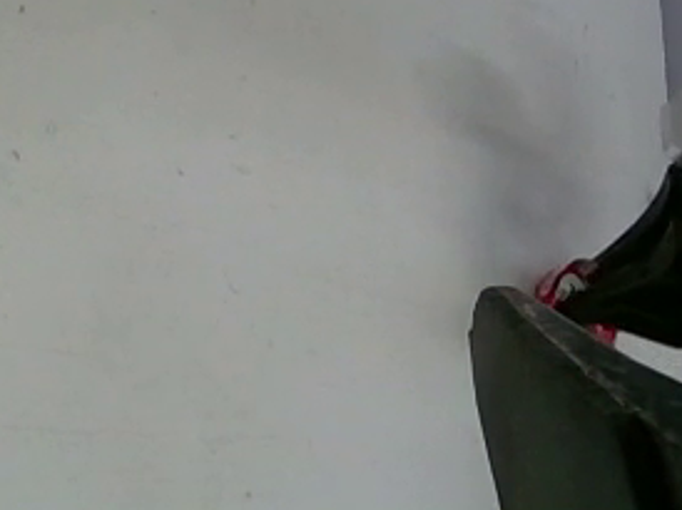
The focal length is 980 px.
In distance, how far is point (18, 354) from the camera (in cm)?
33.4

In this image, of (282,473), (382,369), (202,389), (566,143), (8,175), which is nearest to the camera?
(8,175)

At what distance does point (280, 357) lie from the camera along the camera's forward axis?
0.44 m

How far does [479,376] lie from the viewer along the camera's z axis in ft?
0.49

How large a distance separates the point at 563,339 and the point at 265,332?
32.5 centimetres

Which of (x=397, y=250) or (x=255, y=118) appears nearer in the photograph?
(x=255, y=118)

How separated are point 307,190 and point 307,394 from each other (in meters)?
0.10

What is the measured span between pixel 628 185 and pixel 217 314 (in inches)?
18.63

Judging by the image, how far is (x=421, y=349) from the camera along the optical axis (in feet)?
1.75

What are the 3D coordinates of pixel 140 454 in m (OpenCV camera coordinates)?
(-0.077, 0.076, 0.374)

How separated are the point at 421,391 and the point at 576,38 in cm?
34.3

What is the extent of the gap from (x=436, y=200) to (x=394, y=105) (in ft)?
0.20

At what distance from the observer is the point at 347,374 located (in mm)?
481

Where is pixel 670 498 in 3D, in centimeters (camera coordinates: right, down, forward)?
(2.7, 2.0, 8.5)

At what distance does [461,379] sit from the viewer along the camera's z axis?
564mm

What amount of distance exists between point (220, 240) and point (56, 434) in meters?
0.12

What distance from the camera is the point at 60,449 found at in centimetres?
34.5

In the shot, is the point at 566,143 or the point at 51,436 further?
the point at 566,143

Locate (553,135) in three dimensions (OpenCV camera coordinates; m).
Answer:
(0.146, -0.083, 0.692)

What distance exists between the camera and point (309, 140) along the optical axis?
476mm

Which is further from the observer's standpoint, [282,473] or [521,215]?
[521,215]

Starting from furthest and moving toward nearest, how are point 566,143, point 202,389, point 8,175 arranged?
point 566,143
point 202,389
point 8,175

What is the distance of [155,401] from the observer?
1.255 ft
